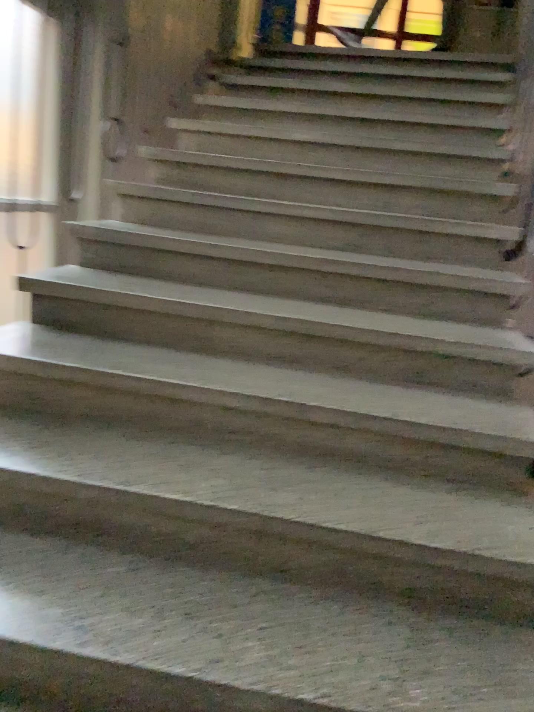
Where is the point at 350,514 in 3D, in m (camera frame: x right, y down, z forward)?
(0.18, 0.36, 1.29)

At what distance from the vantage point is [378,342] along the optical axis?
5.81 feet

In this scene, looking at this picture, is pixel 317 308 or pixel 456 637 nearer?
pixel 456 637

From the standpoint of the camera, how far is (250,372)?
170cm

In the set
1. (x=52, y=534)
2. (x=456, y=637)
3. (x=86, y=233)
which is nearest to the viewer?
(x=456, y=637)

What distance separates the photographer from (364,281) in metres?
2.03

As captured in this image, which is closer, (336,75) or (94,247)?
(94,247)

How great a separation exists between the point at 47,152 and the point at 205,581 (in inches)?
62.8

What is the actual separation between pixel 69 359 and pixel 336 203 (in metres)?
1.31

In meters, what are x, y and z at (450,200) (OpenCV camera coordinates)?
(0.77, -0.61, 2.45)

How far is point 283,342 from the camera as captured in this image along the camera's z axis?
5.97 ft

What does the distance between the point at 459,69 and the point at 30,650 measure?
357 centimetres

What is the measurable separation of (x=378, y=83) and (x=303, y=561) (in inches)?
116

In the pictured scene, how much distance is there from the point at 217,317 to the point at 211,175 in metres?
1.07

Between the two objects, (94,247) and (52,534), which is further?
(94,247)

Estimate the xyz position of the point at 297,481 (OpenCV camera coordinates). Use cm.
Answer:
(8, 32, 142)

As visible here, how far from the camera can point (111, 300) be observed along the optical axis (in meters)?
1.87

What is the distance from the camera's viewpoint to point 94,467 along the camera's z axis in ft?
4.52

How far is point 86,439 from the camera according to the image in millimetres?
1514

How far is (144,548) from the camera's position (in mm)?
1341

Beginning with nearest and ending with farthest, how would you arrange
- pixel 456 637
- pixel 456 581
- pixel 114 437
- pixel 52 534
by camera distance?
1. pixel 456 637
2. pixel 456 581
3. pixel 52 534
4. pixel 114 437

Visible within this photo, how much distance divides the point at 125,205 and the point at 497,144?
1.71m

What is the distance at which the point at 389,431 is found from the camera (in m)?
1.52
